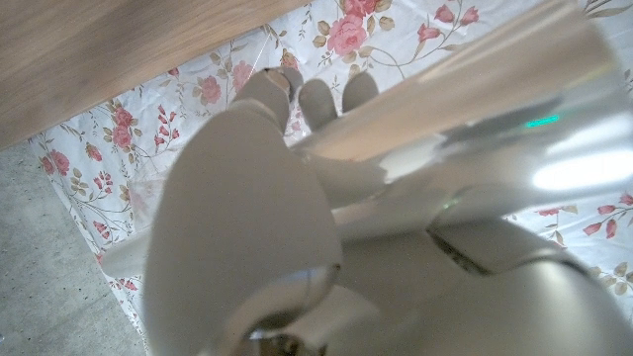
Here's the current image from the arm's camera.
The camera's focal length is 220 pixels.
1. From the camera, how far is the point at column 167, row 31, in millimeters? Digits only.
318
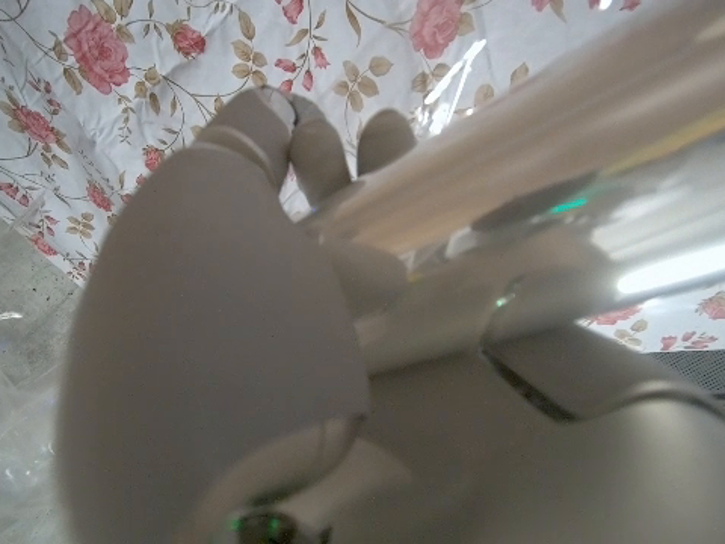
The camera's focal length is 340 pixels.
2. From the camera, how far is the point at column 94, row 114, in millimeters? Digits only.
420
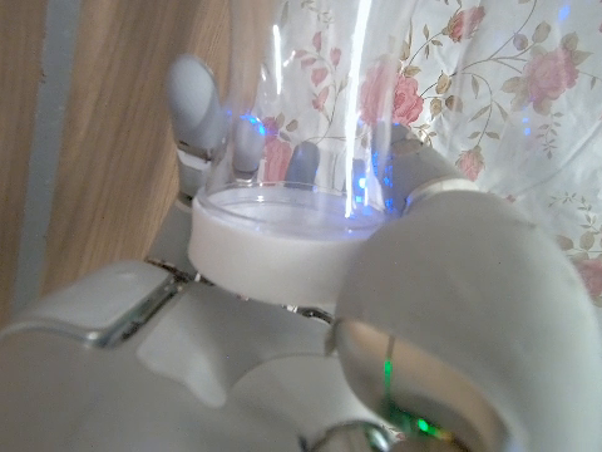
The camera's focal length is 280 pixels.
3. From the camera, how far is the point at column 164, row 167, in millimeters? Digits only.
324
